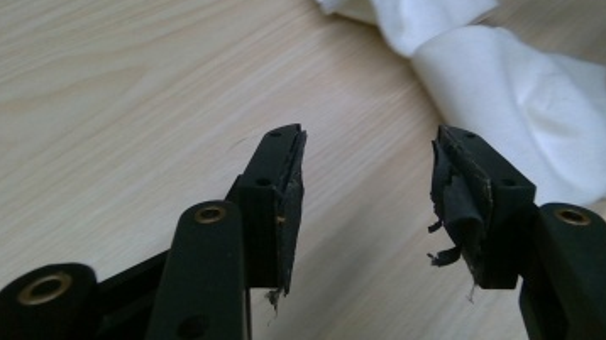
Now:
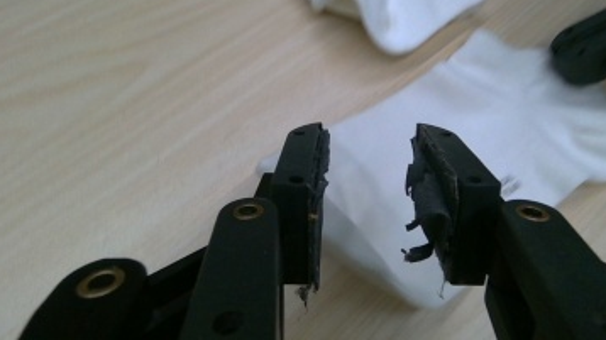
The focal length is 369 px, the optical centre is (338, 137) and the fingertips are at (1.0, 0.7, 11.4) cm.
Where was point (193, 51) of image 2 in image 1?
[195, 56]
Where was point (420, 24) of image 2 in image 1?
[436, 28]
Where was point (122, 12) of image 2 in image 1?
[119, 15]
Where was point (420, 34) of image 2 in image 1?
[437, 38]
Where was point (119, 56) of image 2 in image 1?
[115, 61]
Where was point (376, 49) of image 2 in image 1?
[392, 53]
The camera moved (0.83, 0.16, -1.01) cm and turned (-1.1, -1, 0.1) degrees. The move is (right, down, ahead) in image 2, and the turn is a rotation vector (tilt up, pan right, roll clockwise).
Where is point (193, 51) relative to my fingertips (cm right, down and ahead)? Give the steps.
Same point in image 1: (195, 56)
Lens distortion: small
With the camera's turn undone = (195, 56) rotated by (1.1, 1, -0.1) degrees = (202, 49)
Shift in x = 202 − 193 = 9 px, too small to triangulate
Estimated depth ≈ 18.2 cm
Right of the camera = (x − centre x) × depth ÷ focal length = (193 − 338) × 18.2 ÷ 369 = -7.2 cm
Down from the camera = (y − centre y) × depth ÷ focal length = (51 − 137) × 18.2 ÷ 369 = -4.2 cm
From the fingertips = (right, down, depth) − fingertips = (-7.2, -4.2, 18.2) − (1.0, 0.7, 11.4) = (-8.2, -4.9, 6.8) cm
Between the fingers? no
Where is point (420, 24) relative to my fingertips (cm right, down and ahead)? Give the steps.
Same point in image 1: (436, 28)
Lens distortion: small
With the camera's turn undone = (436, 28) rotated by (1.1, 1, -0.1) degrees = (443, 20)
Shift in x = 443 − 420 = 23 px
Pixels from centre = 443 − 338 = 105 px
Depth = (focal length × move right − pixels from centre × move ahead) ÷ shift = (369 × 0.83 − 105 × (-1.01)) ÷ 23 = (306.27 − (-106.05)) ÷ 23 = 412.32 ÷ 23 = 17.9 cm
Right of the camera = (x − centre x) × depth ÷ focal length = (420 − 338) × 17.9 ÷ 369 = 4.0 cm
Down from the camera = (y − centre y) × depth ÷ focal length = (24 − 137) × 17.9 ÷ 369 = -5.5 cm
From the fingertips = (right, down, depth) − fingertips = (4.0, -5.5, 17.9) − (1.0, 0.7, 11.4) = (3.0, -6.2, 6.5) cm
Between the fingers? no
